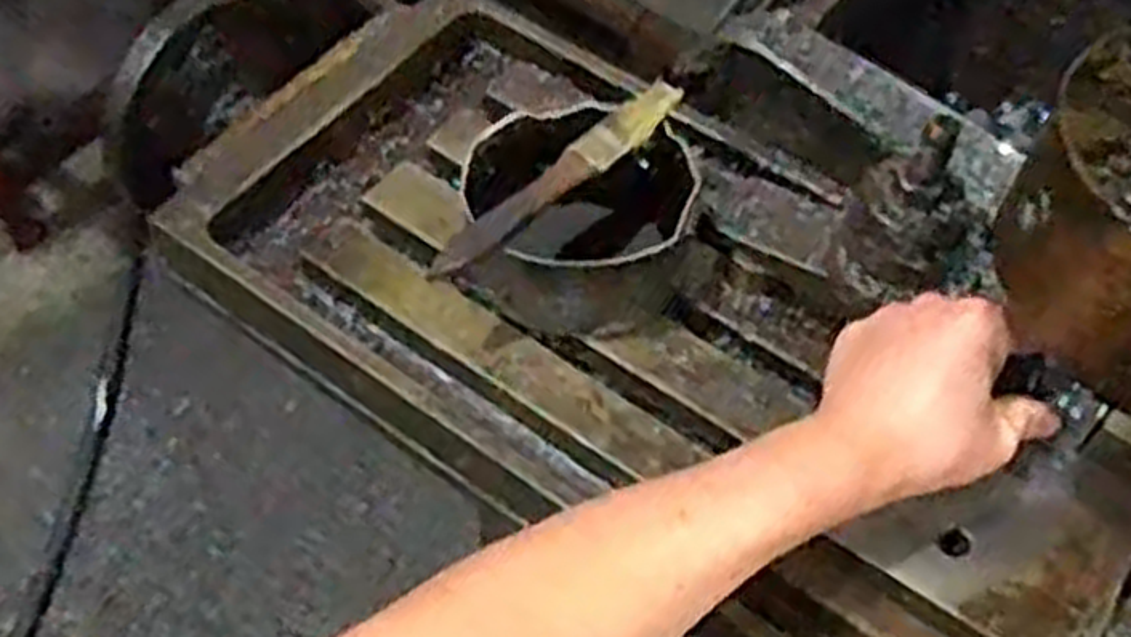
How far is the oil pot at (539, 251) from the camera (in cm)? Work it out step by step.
Edges: (459, 190), (701, 190)
Physical span across the line of sight ≈ 11.6 cm
Apparent span = 701 - 459 = 242 px
Focal length ≈ 1190 px
Distance from the camera = focal length · physical span / apparent span = 1190 · 11.6 / 242 = 57.0 cm
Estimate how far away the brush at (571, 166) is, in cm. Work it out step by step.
Edges: (427, 273), (683, 89)
Physical span across the line of sight ≈ 14.5 cm
Apparent span = √((683 - 427)² + (273 - 89)²) = 315 px
Distance from the camera = focal length · physical span / apparent span = 1190 · 14.5 / 315 = 54.8 cm
